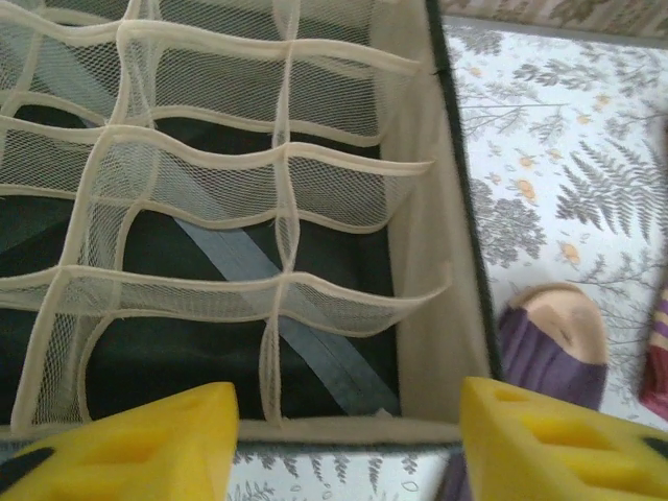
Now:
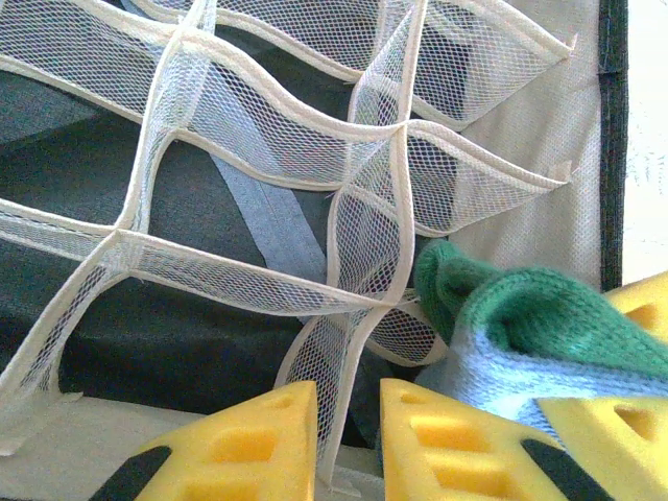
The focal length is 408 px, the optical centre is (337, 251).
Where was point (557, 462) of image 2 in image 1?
on the gripper
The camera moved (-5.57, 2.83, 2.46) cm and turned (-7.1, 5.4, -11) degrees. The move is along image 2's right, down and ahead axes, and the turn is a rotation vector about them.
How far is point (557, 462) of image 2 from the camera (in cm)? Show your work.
Match in image 1: it moves with the camera, so can't triangulate
Estimated depth ≈ 5.8 cm
